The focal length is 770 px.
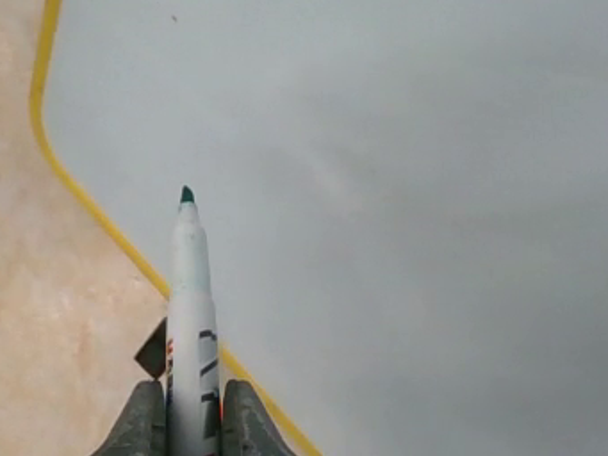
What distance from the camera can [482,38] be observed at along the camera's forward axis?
0.17 metres

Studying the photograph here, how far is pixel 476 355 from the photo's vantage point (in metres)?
0.21

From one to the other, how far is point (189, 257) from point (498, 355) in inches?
3.52

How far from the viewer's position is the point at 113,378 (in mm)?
317

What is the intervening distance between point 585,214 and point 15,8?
269mm

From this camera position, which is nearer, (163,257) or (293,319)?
(293,319)

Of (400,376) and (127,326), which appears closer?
(400,376)

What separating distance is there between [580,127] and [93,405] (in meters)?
0.23

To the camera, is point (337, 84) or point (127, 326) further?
point (127, 326)

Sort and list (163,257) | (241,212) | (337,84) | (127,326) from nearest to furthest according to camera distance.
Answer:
1. (337,84)
2. (241,212)
3. (163,257)
4. (127,326)

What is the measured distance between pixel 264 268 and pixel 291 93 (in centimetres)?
6.5

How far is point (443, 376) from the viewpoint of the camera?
0.22 meters

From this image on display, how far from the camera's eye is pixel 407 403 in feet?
0.78

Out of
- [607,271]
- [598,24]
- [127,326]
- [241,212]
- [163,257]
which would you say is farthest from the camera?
[127,326]

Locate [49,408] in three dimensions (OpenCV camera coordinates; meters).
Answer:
(-0.110, 0.078, 0.318)

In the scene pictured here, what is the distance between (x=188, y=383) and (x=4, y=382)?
0.731 feet

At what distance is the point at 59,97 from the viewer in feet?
0.91

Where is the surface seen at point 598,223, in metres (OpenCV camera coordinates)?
(0.062, 0.000, 0.172)

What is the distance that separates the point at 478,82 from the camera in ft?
0.57

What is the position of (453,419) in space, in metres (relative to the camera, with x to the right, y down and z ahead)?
(0.043, 0.056, 0.227)

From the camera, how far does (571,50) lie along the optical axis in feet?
0.52

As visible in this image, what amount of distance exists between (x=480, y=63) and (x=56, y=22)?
0.15 metres

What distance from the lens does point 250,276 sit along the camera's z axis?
258 mm
